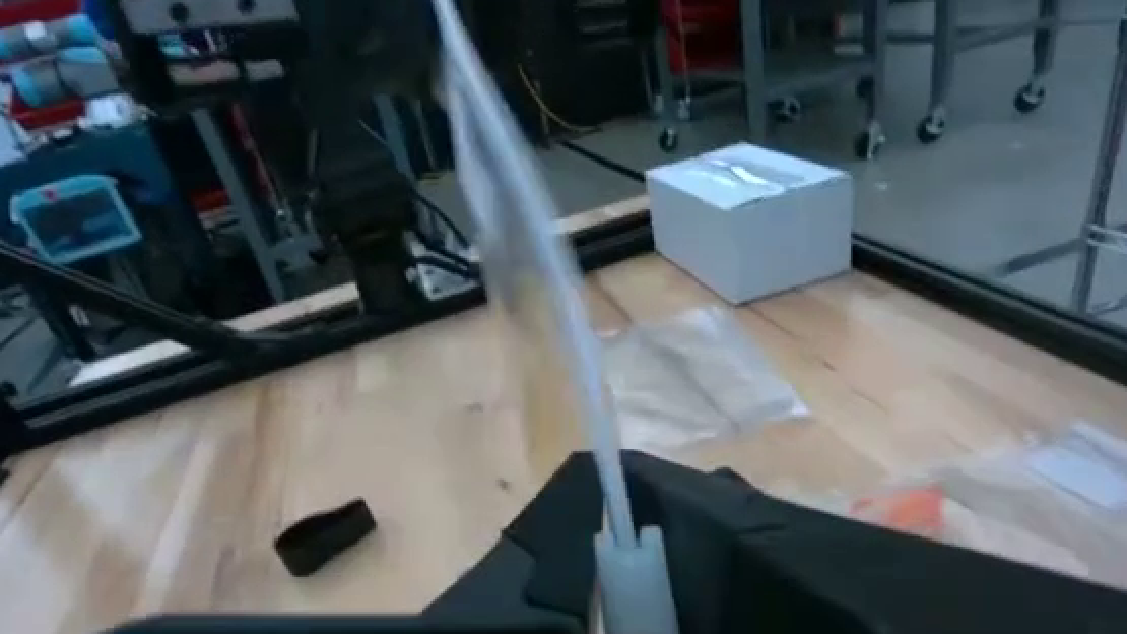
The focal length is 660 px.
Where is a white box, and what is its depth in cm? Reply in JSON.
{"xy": [750, 208], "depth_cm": 48.0}
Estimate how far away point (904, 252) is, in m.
0.48
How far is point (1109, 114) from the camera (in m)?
1.08
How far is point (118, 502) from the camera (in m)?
0.47
